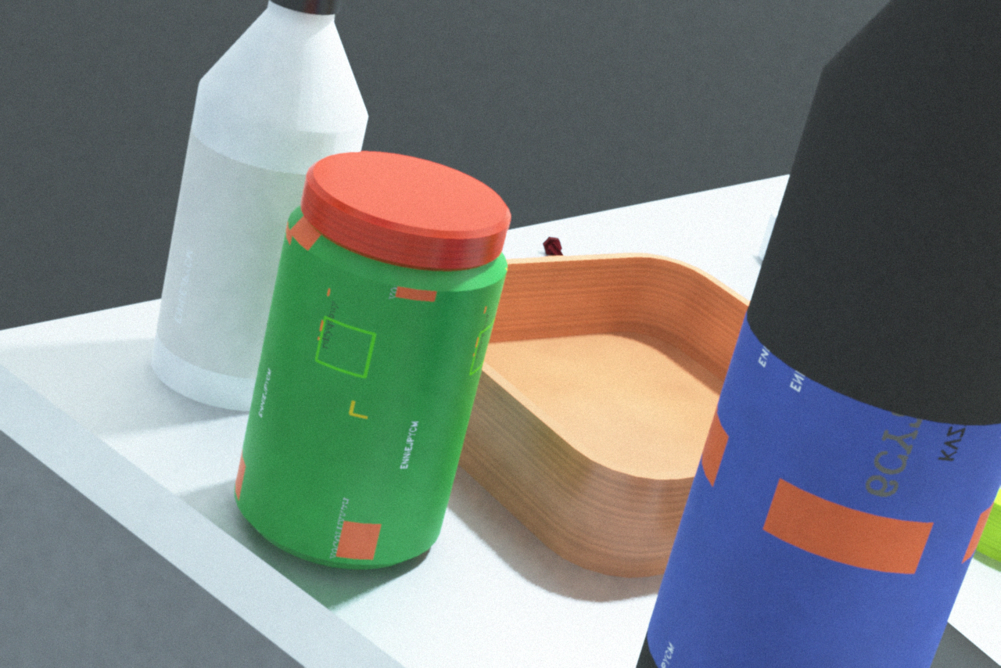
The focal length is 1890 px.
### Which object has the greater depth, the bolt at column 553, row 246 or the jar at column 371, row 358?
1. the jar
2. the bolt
2

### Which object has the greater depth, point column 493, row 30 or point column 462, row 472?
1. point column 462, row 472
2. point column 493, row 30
2

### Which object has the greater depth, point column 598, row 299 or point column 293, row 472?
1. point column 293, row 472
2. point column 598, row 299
2

